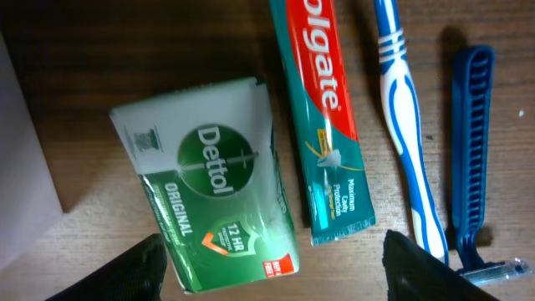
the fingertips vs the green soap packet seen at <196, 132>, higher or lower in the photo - lower
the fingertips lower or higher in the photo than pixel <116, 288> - higher
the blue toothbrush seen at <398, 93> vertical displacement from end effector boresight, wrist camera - up: 48 mm
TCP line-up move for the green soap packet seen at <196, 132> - left: 24 mm / up: 38 mm
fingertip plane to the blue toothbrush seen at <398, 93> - 29 mm
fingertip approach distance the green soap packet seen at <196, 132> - 15 mm
